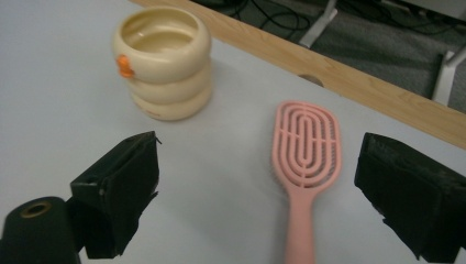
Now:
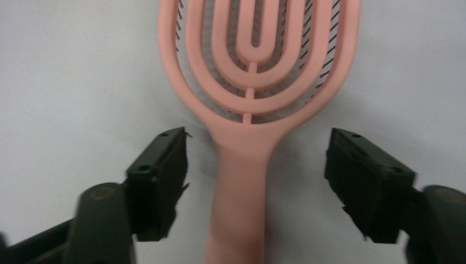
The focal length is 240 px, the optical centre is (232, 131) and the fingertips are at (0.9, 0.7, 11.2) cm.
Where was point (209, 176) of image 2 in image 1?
[281, 219]
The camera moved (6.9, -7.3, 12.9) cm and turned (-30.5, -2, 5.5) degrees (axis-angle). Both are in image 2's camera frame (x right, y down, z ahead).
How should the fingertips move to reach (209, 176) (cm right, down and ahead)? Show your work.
Same point in image 1: (281, 219)
Lens distortion: small
With the camera's turn undone = (281, 219) rotated by (30.5, 2, -5.5) degrees = (290, 82)
Parallax in y = 82 - 176 = -94 px
Pixels from centre = 82 - 131 = -49 px
Depth = (focal length · move down - pixels from centre · move ahead) / parallax = (240 · (-7.3) - (-49) · 12.9) / (-94) = (-1752 - (-632.1)) / (-94) = -1119.9 / (-94) = 11.9 cm
Right of the camera = (x - centre x) · depth / focal length = (209 - 232) · 11.9 / 240 = -1.1 cm
Down from the camera = (y - centre y) · depth / focal length = (176 - 131) · 11.9 / 240 = 2.2 cm
Offset = (right, down, depth) - fingertips = (-1.1, 2.2, 11.9) - (0.9, 0.7, 11.2) = (-2.0, 1.5, 0.7) cm
Would the fingertips close on that exact spot? maybe
